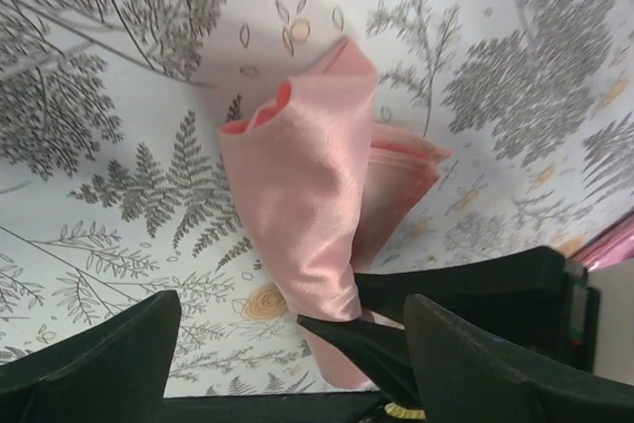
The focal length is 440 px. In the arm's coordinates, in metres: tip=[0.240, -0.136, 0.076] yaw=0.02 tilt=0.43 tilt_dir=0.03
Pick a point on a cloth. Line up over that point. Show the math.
Cloth: at (308, 199)
Spot straight below the gripper: (253, 233)
Gap right in the image ≈ 0.018 m
Gap up in the image ≈ 0.018 m
Image right, in the arm's axes = (cos(yaw), sin(yaw)) = (cos(0.02), sin(0.02)) = (1.000, 0.020)
Image up, in the arm's axes = (-sin(yaw), cos(yaw)) = (-0.020, 1.000)
Move = gap right * image right + gap up * image up = 0.018 * (1.000, 0.020) + 0.018 * (-0.020, 1.000) = (0.018, 0.018) m
Target = tip + move = (0.240, -0.136) + (0.018, 0.018) = (0.258, -0.118) m
Distance to move = sqrt(0.018^2 + 0.018^2) = 0.025 m
Lined up already (within 0.02 m)? 0.025 >= 0.02, so no
